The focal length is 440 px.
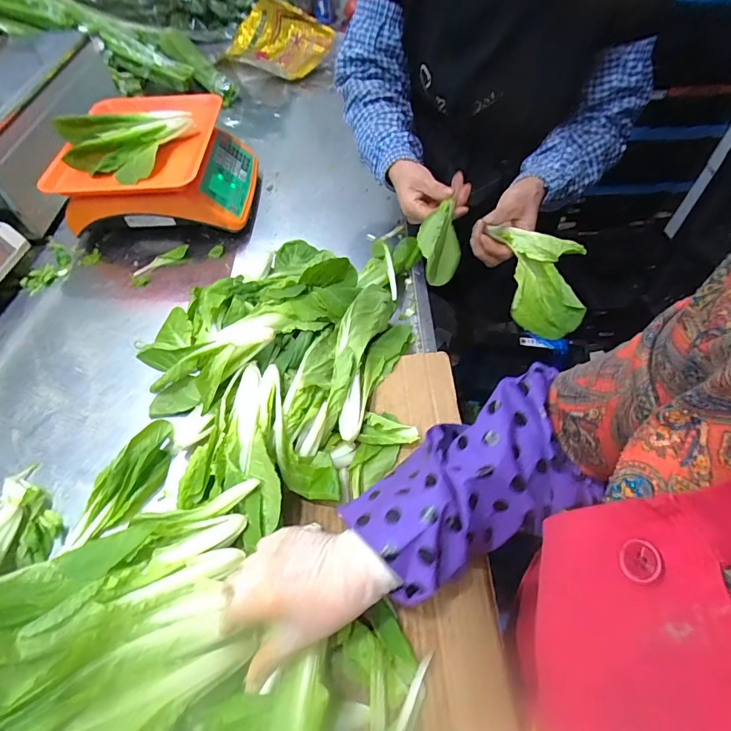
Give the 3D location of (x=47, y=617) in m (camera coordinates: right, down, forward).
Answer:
(-0.236, 0.187, 0.323)

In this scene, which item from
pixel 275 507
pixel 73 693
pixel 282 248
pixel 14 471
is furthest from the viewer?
pixel 282 248

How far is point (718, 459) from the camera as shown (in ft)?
0.661

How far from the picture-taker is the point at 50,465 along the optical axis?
1.637 ft

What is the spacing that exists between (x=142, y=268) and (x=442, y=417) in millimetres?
521

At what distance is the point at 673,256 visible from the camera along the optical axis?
1055 mm

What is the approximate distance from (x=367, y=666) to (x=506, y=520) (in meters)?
0.179

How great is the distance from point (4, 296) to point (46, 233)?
0.126 meters

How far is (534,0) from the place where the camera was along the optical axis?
1.551ft

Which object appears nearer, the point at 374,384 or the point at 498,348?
the point at 374,384

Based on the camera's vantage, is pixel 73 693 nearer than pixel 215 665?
Yes

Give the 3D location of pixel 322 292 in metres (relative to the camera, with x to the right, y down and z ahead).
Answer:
(-0.056, -0.094, 0.562)

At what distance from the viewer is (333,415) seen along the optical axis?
0.492m

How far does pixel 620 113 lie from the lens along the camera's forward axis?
595mm

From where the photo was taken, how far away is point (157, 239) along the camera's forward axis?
2.438ft

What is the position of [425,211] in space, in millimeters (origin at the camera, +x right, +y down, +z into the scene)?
(78, -198, 562)

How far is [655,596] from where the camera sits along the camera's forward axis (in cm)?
19.6

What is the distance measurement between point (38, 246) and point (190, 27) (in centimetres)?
81.4

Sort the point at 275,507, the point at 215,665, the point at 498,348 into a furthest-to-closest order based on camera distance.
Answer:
the point at 498,348, the point at 275,507, the point at 215,665

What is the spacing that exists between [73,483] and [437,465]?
1.362ft

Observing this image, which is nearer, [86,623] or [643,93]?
[86,623]

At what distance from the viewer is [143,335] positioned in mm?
619
